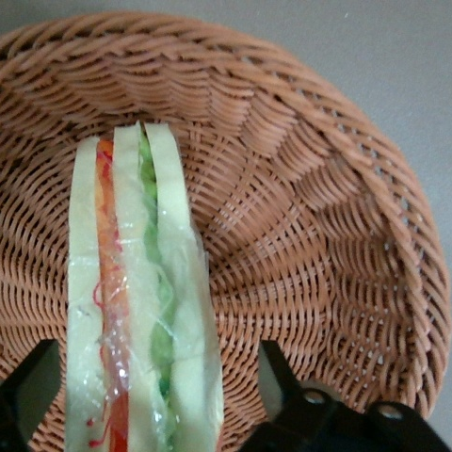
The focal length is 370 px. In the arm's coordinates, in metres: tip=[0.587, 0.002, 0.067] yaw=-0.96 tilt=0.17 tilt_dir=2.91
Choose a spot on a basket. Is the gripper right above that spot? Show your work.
Basket: pixel (313, 216)
Spot straight below the gripper: (161, 347)
Gap right in the picture ≈ 0.072 m
Gap up in the picture ≈ 0.049 m
Picture right, in the arm's axes = (cos(yaw), sin(yaw)) = (cos(-0.96), sin(-0.96)) = (0.574, -0.819)
Picture up, in the arm's axes = (-sin(yaw), cos(yaw)) = (0.819, 0.574)
Move = gap right × picture right + gap up × picture up = 0.072 × (0.574, -0.819) + 0.049 × (0.819, 0.574) = (0.081, -0.031) m
Target = tip + move = (0.587, 0.002) + (0.081, -0.031) = (0.668, -0.029) m
Length of the move = √(0.081² + (-0.031)²) = 0.087 m
Lined up (within 0.02 m)? 0.087 ≥ 0.02, so no
